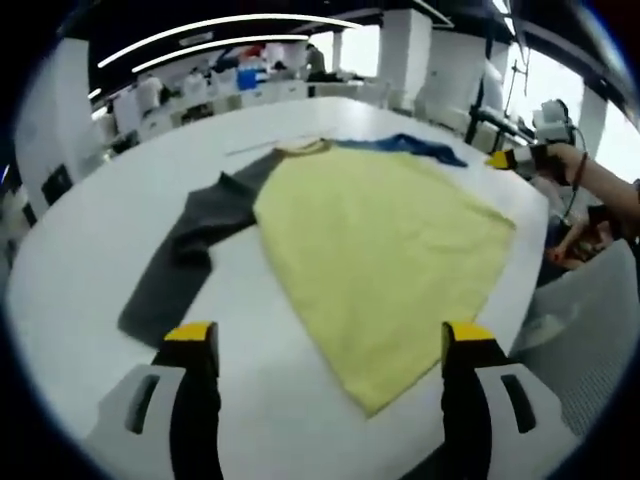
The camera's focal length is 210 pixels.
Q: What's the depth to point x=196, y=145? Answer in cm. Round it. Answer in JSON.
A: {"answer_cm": 48}
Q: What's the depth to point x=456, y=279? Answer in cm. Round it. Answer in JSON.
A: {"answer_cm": 20}
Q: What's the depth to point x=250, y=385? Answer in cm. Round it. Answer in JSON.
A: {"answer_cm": 12}
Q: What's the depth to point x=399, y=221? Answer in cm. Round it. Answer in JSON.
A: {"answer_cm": 26}
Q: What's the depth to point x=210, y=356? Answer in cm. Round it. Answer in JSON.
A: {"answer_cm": 7}
